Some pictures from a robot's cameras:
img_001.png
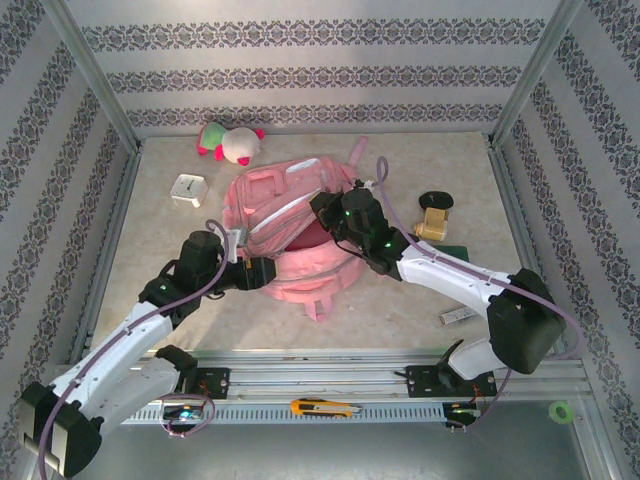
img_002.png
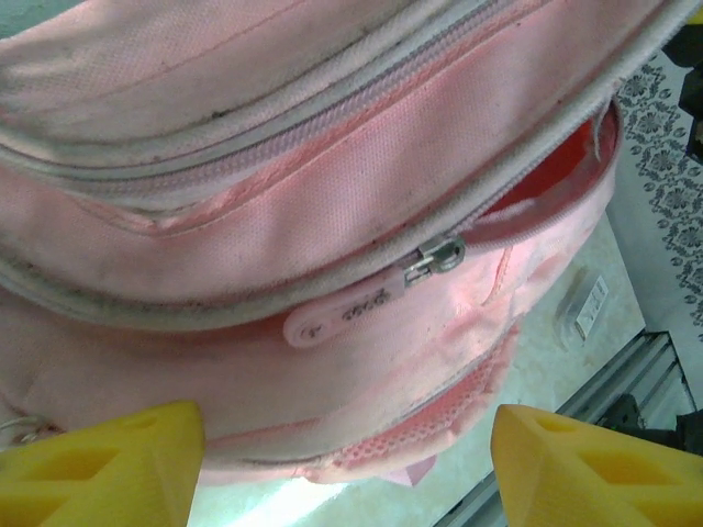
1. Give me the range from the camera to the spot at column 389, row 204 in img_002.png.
Roughly 9.6 centimeters
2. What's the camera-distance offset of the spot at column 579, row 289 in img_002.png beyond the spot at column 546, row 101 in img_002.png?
Roughly 40.9 centimeters
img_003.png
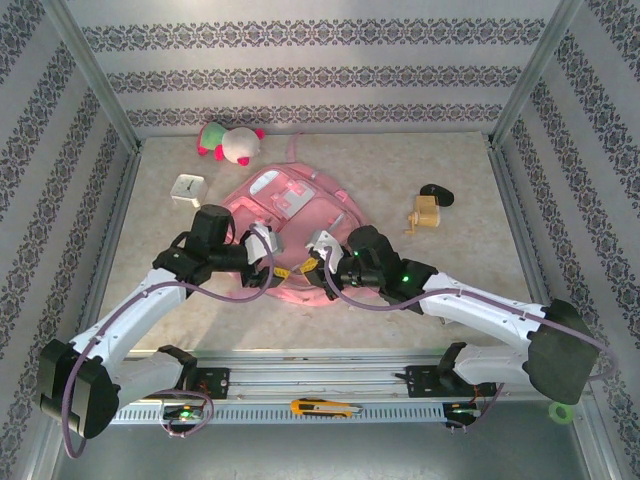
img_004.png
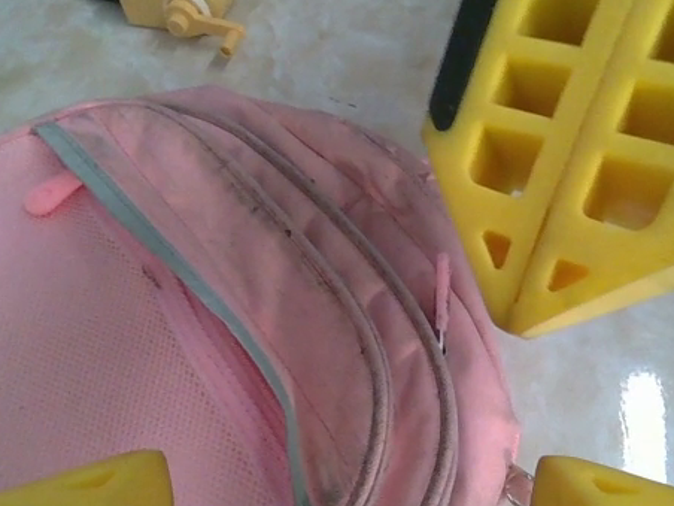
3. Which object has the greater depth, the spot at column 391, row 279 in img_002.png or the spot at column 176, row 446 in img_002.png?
The spot at column 391, row 279 in img_002.png
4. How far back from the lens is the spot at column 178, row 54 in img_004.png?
Roughly 45.4 centimeters
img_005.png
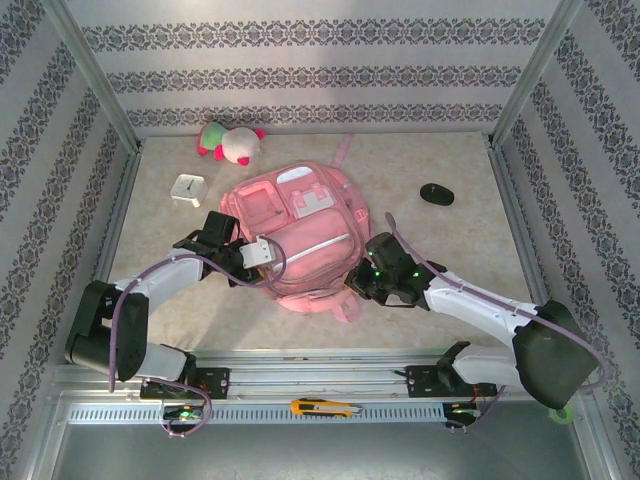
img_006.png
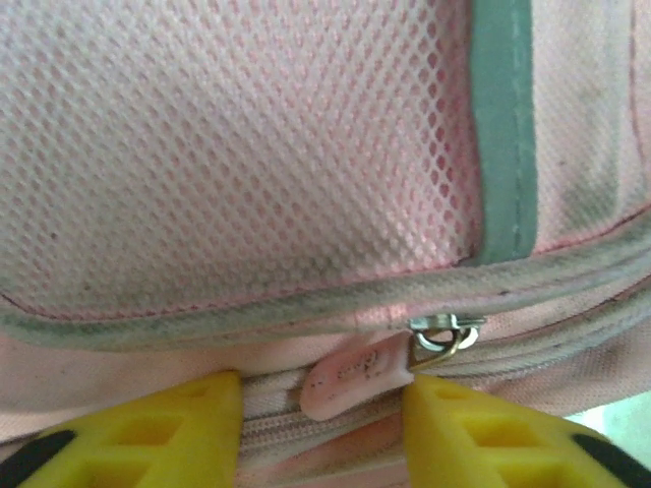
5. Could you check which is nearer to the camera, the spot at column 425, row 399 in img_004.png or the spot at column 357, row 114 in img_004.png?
The spot at column 425, row 399 in img_004.png
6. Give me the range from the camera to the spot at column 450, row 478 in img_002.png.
Roughly 31.9 centimeters
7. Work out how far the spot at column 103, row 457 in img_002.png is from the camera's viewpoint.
Roughly 7.2 centimeters
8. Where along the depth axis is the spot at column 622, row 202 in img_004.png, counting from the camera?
Roughly 9.6 centimeters
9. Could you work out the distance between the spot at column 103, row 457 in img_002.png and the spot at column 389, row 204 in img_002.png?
Roughly 7.2 centimeters
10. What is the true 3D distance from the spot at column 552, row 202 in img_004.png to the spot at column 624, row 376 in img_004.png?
Roughly 23.1 centimeters
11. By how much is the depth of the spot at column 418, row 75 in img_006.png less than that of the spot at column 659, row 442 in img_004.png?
20.5 centimeters
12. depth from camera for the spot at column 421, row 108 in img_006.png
Roughly 6.1 centimeters
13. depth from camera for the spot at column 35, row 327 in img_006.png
Roughly 7.7 centimeters
